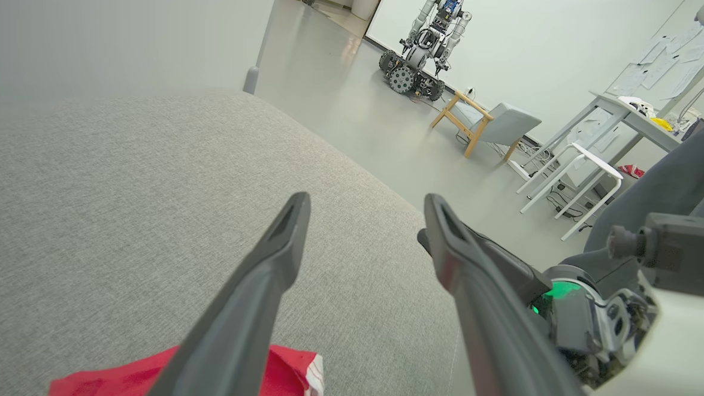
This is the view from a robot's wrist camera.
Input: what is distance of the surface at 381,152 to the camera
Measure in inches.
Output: 62.6 inches from the camera.
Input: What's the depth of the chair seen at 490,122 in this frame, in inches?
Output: About 73.9 inches from the camera.
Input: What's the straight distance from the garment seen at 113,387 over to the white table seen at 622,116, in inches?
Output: roughly 102.8 inches
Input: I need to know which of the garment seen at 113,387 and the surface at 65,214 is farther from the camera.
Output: It would be the surface at 65,214.
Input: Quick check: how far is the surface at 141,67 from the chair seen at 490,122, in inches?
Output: About 73.7 inches apart.
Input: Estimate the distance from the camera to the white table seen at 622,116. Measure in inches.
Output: That's 71.4 inches.
